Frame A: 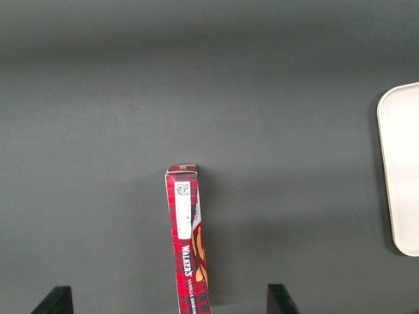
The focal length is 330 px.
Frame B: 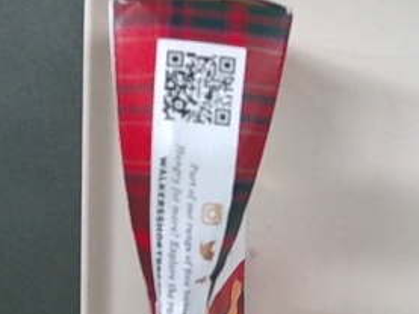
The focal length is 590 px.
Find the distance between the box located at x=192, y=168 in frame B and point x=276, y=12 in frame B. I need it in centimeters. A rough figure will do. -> About 4 cm.
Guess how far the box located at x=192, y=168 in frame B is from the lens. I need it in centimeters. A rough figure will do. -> Maybe 12 cm.
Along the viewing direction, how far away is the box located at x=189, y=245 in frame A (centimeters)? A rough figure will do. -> Maybe 41 cm.
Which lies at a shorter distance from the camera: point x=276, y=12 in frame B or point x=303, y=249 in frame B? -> Point x=276, y=12 in frame B, it seems.
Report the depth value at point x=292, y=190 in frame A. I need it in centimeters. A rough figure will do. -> I'd estimate 53 cm.
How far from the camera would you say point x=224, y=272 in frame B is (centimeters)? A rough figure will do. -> Roughly 17 cm.
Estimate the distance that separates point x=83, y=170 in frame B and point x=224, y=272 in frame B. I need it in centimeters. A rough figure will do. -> Close to 9 cm.
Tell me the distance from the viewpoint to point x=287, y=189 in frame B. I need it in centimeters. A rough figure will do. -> Around 23 cm.
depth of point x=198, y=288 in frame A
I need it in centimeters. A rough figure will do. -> Somewhere near 42 cm.
